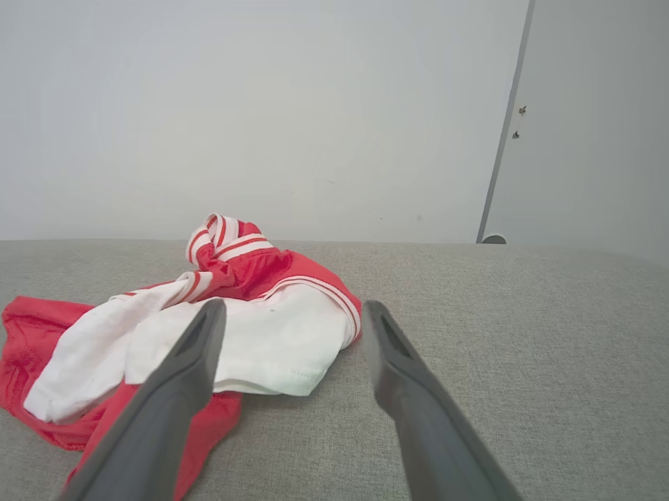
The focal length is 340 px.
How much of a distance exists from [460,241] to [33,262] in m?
0.656

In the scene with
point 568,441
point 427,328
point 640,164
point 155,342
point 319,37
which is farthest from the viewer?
point 640,164

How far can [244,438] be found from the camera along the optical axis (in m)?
0.200

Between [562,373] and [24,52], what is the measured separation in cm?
81.4

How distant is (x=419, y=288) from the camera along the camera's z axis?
337mm

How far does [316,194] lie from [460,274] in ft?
1.026

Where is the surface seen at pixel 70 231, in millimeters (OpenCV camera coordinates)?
(-537, -39, 640)

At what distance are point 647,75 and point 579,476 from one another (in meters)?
0.627

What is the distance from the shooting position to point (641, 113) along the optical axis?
58.2 centimetres

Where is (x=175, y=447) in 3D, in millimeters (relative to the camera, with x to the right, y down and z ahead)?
(-33, 41, 68)

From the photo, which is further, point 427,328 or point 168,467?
point 427,328

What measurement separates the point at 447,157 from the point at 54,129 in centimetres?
67.8

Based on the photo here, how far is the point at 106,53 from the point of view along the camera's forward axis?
0.498 metres

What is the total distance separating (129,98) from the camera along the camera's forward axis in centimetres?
52.9

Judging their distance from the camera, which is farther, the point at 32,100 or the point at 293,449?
the point at 32,100

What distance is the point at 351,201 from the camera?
61.0 cm

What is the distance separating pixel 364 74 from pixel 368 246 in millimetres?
274

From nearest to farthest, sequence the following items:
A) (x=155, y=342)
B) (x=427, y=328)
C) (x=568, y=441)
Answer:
1. (x=155, y=342)
2. (x=568, y=441)
3. (x=427, y=328)

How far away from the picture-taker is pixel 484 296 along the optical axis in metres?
0.329

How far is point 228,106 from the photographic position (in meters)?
0.538

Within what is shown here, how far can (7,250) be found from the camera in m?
0.452

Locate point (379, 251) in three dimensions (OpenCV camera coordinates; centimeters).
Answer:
(5.0, 0.2, 41.0)

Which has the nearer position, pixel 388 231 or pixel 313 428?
pixel 313 428
